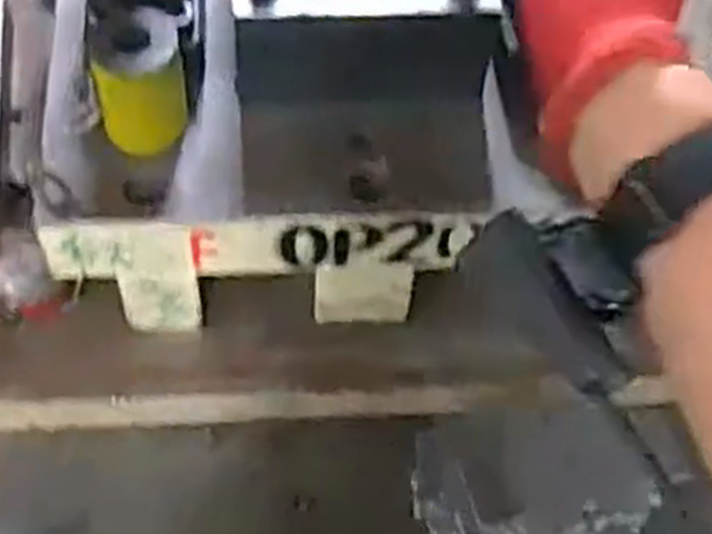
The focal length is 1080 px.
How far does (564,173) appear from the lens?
15.85 inches

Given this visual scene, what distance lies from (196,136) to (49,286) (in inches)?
5.05

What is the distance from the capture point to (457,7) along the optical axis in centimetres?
51.3

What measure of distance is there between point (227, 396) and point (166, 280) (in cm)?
7.6

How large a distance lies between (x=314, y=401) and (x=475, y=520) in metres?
0.110

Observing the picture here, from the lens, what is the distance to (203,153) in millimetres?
523

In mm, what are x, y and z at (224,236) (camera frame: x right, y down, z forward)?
(-62, -14, 510)

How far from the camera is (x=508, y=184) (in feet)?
1.702

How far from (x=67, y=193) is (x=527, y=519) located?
0.886 ft

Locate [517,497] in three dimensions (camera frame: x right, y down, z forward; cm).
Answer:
(7.8, 11.2, 52.5)

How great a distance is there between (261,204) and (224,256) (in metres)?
0.031

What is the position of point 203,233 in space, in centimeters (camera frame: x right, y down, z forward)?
(-7.2, -1.5, 50.9)

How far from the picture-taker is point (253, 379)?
0.584 meters

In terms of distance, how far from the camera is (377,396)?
0.584m

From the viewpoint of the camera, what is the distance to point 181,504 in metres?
0.564

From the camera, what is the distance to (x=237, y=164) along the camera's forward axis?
1.715 feet

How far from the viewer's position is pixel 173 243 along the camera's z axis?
1.687 ft

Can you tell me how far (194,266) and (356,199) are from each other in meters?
0.086
